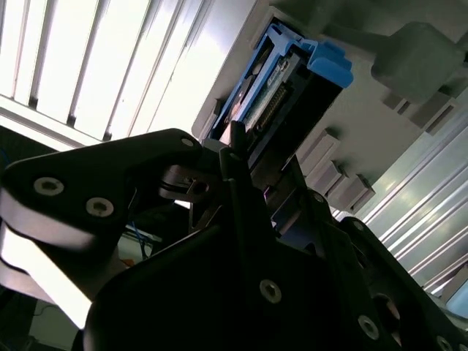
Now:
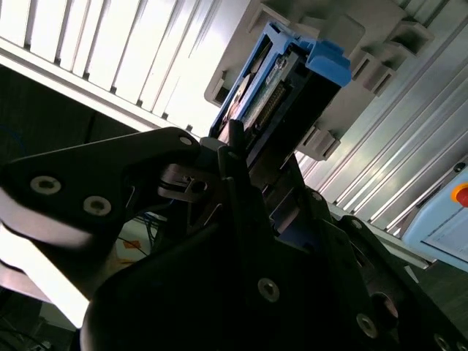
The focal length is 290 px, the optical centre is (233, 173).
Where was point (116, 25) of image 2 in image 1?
[70, 35]
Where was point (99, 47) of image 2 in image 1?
[50, 64]
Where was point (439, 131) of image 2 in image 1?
out of view
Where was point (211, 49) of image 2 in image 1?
[201, 68]
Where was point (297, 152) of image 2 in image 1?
hidden
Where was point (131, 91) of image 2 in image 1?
[96, 122]
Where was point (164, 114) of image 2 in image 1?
hidden
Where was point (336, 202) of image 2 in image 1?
hidden
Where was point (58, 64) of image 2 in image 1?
out of view
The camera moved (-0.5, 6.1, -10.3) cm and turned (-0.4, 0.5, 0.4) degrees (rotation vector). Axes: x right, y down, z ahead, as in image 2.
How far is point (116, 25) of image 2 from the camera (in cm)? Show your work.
Match in image 1: (70, 35)
Lens distortion: small
Without the rotation = (70, 35) rotated by (0.4, -0.5, -0.4) degrees = (65, 33)
Disparity in x = 65 - 116 = -51 px
Pixels from centre = 65 - 233 = -168 px
Depth = (focal length * move right - pixels from centre * move ahead) / disparity = (290 * (-0.5) - (-168) * (-10.3)) / (-51) = (-145 - 1730.4) / (-51) = -1875.4 / (-51) = 36.8 cm
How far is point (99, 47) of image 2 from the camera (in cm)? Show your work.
Match in image 1: (50, 64)
Lens distortion: small
Without the rotation = (50, 64) rotated by (0.4, -0.5, -0.4) degrees = (45, 62)
Disparity in x = 45 - 99 = -54 px
Pixels from centre = 45 - 233 = -188 px
Depth = (focal length * move right - pixels from centre * move ahead) / disparity = (290 * (-0.5) - (-188) * (-10.3)) / (-54) = (-145 - 1936.4) / (-54) = -2081.4 / (-54) = 38.5 cm
